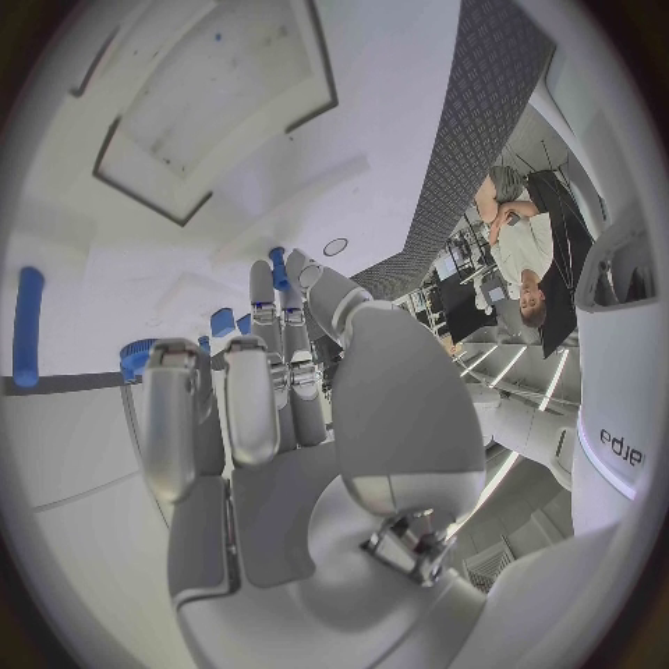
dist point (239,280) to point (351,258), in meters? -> Roughly 0.110 meters
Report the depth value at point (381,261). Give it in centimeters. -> Roughly 24.4 centimeters
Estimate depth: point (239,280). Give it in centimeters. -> Roughly 13.7 centimeters
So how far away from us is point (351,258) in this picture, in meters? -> Roughly 0.185 meters
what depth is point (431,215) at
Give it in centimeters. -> Roughly 17.4 centimeters
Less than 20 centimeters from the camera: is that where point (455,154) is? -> Yes
